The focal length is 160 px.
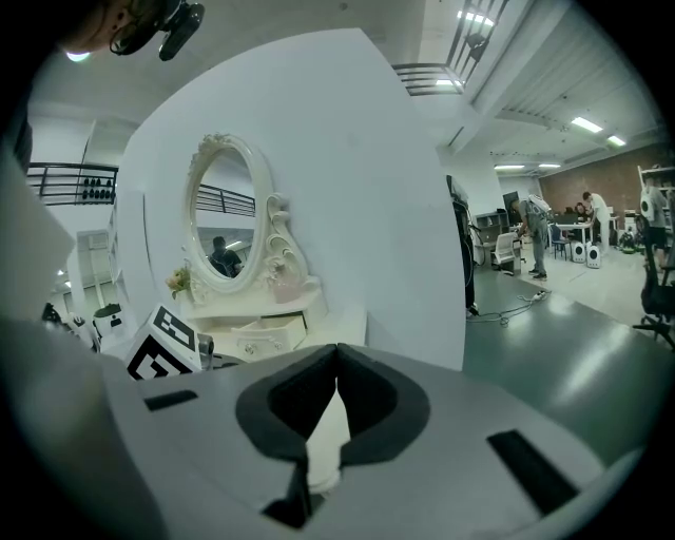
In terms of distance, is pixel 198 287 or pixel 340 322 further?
pixel 198 287

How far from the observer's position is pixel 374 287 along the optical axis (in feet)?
1.596

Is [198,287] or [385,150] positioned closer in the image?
[385,150]

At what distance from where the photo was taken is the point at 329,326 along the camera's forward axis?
42.4 cm

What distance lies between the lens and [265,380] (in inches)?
2.38

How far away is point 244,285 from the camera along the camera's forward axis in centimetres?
54.0

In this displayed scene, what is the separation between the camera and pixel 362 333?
1.171ft

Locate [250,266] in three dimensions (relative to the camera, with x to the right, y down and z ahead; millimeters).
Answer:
(-304, -4, 514)

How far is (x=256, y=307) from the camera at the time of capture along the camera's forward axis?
44.9 cm

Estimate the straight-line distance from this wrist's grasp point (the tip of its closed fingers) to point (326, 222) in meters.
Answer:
0.430

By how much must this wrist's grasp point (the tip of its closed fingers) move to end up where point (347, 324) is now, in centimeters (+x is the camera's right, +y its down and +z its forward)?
(3.3, 10.1, 30.9)

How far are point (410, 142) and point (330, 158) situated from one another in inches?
10.22

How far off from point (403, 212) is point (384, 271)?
186 mm

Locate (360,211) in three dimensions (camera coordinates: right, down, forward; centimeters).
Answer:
(6.8, -16.9, 46.2)

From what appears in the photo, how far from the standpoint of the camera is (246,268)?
52.2 centimetres

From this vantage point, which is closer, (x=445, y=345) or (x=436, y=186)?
(x=436, y=186)

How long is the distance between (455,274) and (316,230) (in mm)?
457

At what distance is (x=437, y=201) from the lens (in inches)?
16.15

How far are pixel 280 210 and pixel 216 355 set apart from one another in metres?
0.443

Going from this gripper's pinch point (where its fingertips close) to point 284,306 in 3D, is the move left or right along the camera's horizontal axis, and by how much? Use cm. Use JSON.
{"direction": "left", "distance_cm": 13.4}

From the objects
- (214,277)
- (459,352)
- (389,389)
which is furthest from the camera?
(214,277)

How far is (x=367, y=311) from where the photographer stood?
50.2 cm

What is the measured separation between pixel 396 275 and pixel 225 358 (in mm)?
457

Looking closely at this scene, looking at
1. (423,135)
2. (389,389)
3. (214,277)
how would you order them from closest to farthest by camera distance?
(389,389) < (423,135) < (214,277)

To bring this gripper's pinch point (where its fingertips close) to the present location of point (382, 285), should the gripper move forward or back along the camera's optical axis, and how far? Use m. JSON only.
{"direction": "forward", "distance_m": 0.374}

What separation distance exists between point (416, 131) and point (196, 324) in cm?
109.2

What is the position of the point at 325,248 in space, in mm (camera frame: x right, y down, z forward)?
(-39, -61, 501)
